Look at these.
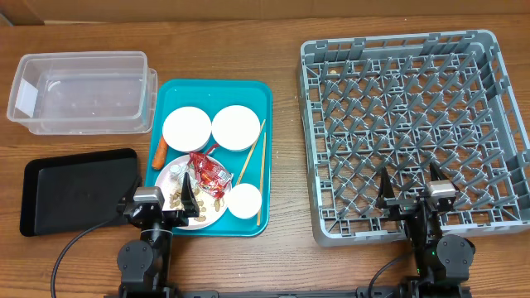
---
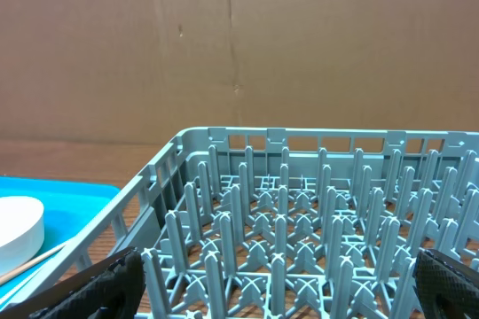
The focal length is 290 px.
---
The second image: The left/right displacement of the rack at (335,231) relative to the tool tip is 52 millimetres to the right.
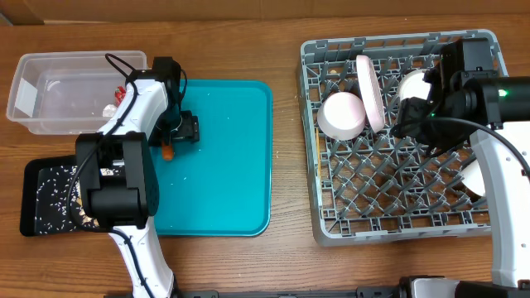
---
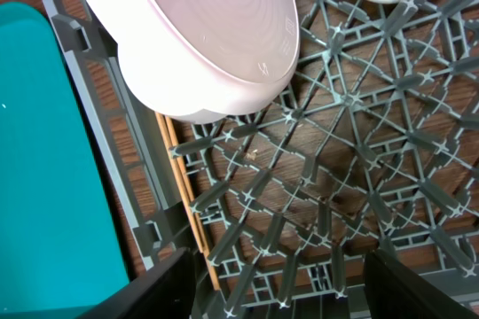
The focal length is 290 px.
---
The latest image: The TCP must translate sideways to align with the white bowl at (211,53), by 39 millimetres to the left.
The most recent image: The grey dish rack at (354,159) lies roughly 229 millimetres from the fingertips.
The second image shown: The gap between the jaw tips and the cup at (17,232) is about 360 millimetres.
